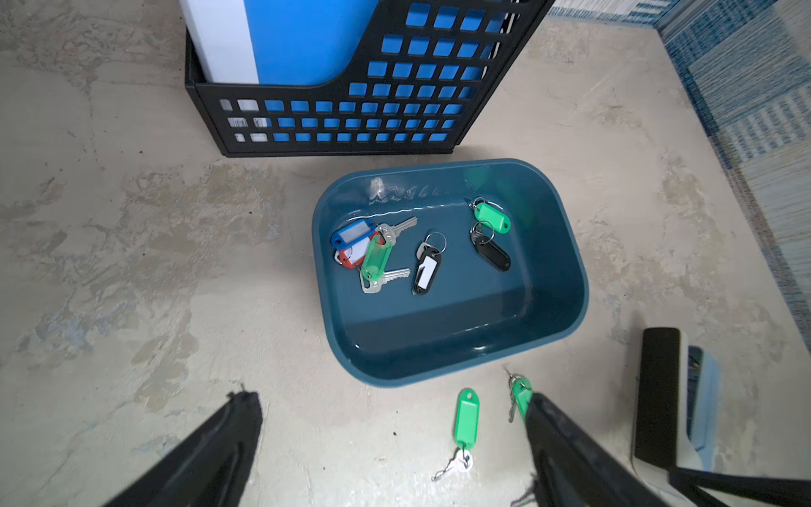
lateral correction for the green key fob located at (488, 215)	Right.
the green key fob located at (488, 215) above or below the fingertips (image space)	Above.
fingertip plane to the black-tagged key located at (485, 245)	22.5 cm.
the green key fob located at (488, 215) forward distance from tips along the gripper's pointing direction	24.8 cm.
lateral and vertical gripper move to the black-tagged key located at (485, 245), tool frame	Right 10.5 cm; down 5.7 cm.
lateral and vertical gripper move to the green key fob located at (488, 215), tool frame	Right 11.1 cm; down 3.2 cm.
